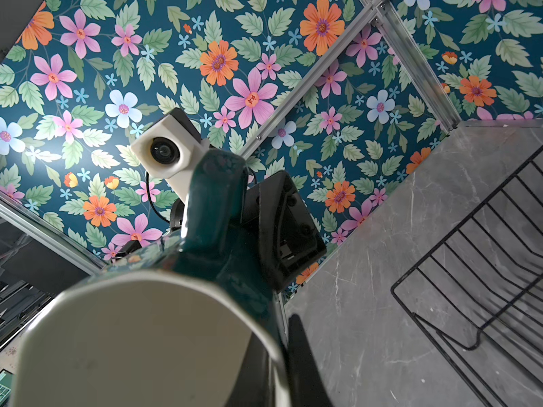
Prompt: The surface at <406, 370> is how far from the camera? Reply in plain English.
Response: Relative to the camera, the surface at <406, 370> sits at a depth of 38 centimeters.

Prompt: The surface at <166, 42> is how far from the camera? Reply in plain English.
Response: Relative to the camera, the surface at <166, 42> sits at a depth of 56 centimeters.

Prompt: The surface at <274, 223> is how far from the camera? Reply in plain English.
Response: Relative to the camera, the surface at <274, 223> sits at a depth of 13 centimeters.

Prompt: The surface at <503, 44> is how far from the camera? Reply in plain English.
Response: Relative to the camera, the surface at <503, 44> sits at a depth of 42 centimeters.

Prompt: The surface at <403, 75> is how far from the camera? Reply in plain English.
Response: Relative to the camera, the surface at <403, 75> sits at a depth of 62 centimeters.

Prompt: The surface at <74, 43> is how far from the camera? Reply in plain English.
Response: Relative to the camera, the surface at <74, 43> sits at a depth of 54 centimeters.

